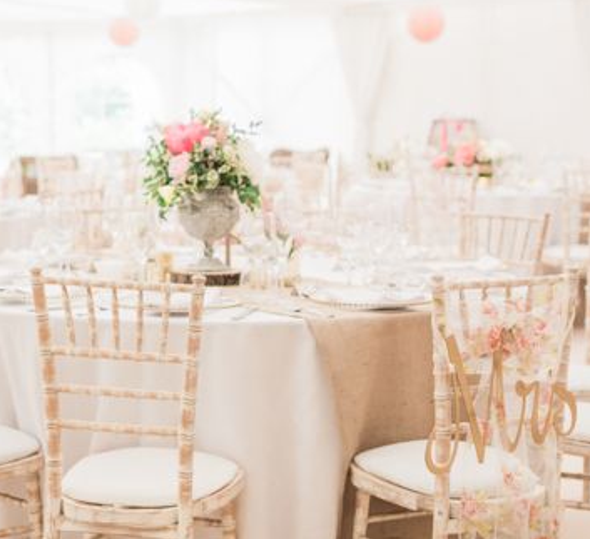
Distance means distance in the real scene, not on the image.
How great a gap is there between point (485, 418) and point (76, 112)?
43.7ft

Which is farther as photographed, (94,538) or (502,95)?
(502,95)

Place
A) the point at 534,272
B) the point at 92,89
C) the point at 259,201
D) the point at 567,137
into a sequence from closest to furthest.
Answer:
the point at 259,201 < the point at 534,272 < the point at 567,137 < the point at 92,89

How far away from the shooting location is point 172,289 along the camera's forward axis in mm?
2971

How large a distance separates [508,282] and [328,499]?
0.78 meters

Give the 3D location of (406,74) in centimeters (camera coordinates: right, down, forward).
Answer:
(118, -206, 1376)

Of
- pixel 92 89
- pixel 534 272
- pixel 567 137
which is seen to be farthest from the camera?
pixel 92 89

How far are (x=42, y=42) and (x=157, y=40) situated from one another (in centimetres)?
141

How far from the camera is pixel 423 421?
3.66m

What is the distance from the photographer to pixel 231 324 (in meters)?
3.48

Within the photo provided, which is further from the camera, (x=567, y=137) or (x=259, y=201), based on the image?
(x=567, y=137)

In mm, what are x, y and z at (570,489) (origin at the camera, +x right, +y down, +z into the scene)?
(1029, 823, 4995)

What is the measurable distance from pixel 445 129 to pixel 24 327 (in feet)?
31.8

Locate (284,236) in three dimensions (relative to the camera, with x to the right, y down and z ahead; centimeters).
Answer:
(-3, -11, 416)

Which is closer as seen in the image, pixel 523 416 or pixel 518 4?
pixel 523 416

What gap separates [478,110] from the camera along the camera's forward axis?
42.7 feet

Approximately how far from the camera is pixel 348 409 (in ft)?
11.5

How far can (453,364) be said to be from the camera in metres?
3.24

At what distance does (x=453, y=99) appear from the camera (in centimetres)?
1329

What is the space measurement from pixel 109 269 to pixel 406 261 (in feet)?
3.66

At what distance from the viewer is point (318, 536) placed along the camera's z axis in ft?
11.5

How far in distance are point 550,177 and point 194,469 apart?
774 centimetres

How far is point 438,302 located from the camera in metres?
3.14
